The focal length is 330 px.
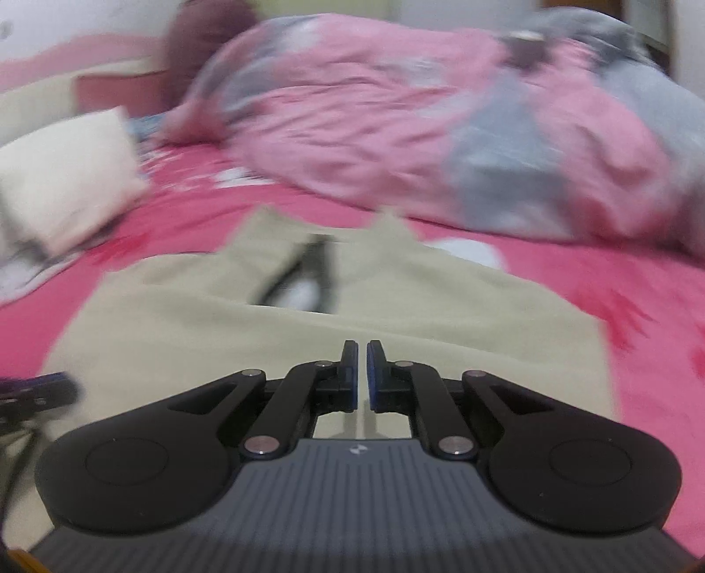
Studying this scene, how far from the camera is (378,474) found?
5.0 centimetres

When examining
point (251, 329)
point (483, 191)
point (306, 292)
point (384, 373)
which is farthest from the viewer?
point (483, 191)

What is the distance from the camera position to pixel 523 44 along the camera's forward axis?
45.4cm

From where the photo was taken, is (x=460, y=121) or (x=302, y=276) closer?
(x=302, y=276)

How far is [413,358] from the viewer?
0.672 ft

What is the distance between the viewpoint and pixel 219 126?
0.778 meters

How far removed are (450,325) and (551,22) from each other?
0.631 m

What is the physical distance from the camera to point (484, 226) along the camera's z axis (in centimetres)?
36.7

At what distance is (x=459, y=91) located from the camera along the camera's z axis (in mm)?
535

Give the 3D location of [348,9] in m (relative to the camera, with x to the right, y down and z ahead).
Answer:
(-0.060, -1.576, 1.489)

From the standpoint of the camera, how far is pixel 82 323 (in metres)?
0.222

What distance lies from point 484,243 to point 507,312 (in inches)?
5.12

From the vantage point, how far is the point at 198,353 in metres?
0.213

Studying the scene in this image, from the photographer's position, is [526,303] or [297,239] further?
[297,239]

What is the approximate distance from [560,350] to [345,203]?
32.8 cm

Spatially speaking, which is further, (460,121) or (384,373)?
(460,121)

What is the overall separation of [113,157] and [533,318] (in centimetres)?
64.0

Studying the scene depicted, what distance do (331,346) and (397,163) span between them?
10.51 inches

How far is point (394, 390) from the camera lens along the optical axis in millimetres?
87

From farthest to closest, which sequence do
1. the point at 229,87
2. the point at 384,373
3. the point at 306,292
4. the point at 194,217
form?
1. the point at 229,87
2. the point at 194,217
3. the point at 306,292
4. the point at 384,373

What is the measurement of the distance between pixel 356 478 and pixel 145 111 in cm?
152.1

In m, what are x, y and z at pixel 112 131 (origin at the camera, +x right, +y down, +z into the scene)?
(-0.450, -0.261, 0.435)

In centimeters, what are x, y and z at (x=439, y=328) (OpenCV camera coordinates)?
(5.8, 3.9, 22.8)
